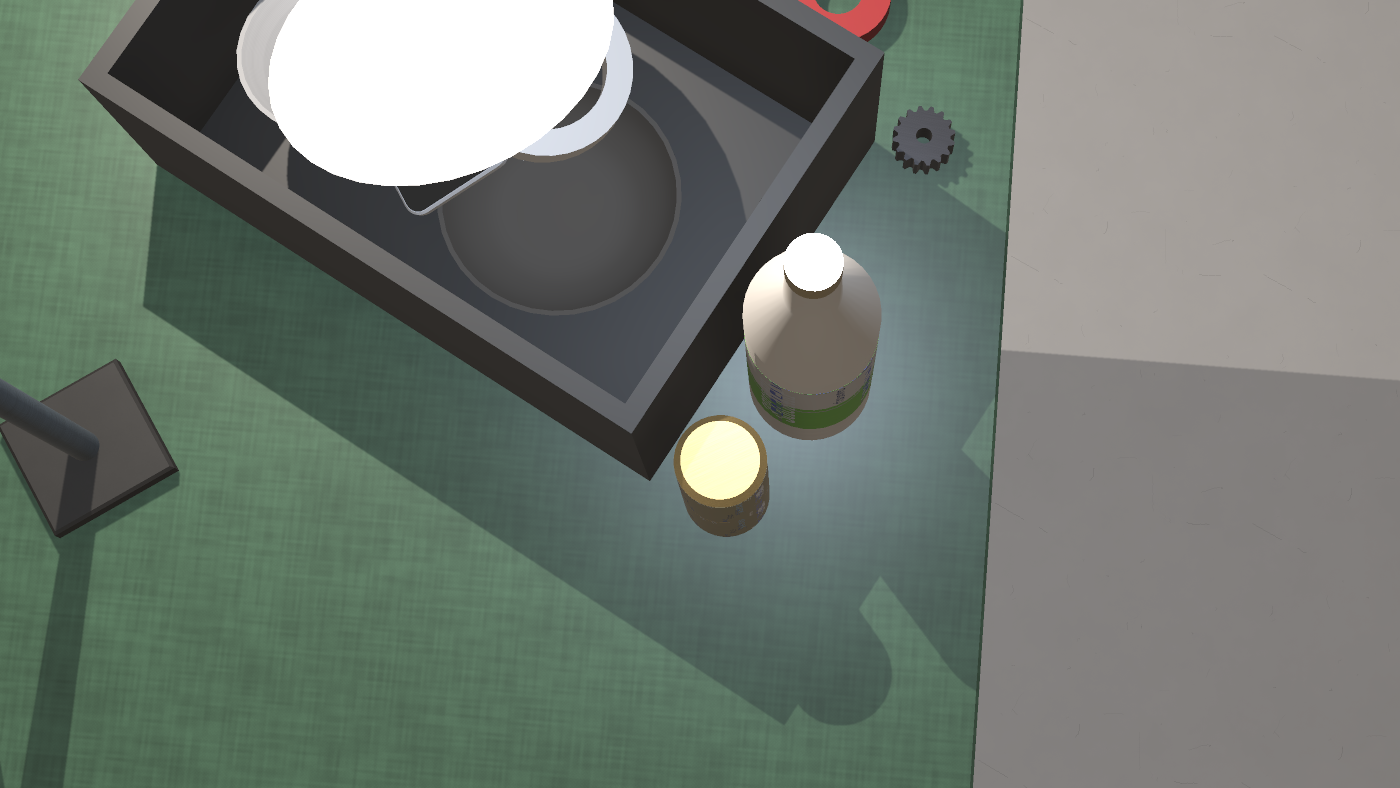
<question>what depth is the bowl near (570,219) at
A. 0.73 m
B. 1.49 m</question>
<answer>B</answer>
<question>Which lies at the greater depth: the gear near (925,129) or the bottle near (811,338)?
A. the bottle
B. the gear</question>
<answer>B</answer>
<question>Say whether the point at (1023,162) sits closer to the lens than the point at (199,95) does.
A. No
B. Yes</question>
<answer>A</answer>
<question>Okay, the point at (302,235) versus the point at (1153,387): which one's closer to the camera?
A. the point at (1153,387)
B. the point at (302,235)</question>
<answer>B</answer>
